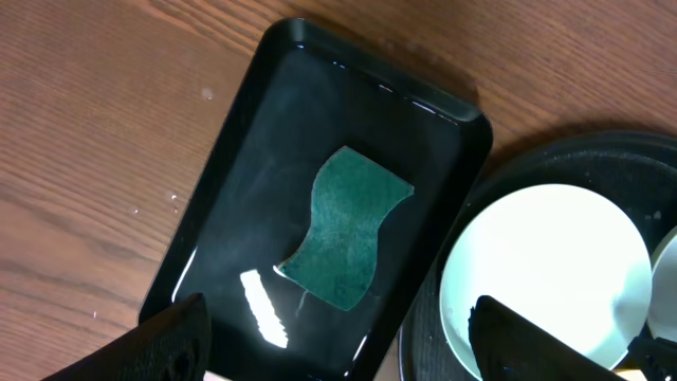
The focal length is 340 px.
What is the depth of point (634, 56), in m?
0.299
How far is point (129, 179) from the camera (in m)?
0.288
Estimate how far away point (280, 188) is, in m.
0.293
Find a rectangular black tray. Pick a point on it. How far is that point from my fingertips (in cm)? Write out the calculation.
Where the fingertips would meet: at (337, 313), depth ≈ 9.5 cm
Rectangular black tray: at (325, 100), depth ≈ 28.8 cm
Forward = object depth - fingertip depth = 28.8 - 9.5 = 19.3 cm
Right of the fingertips ≈ -1.2 cm
Down from the fingertips ≈ -11.0 cm
Total distance = √(forward² + right² + down²) = √(19.3² + (-1.2)² + (-11.0)²) = 22.2 cm
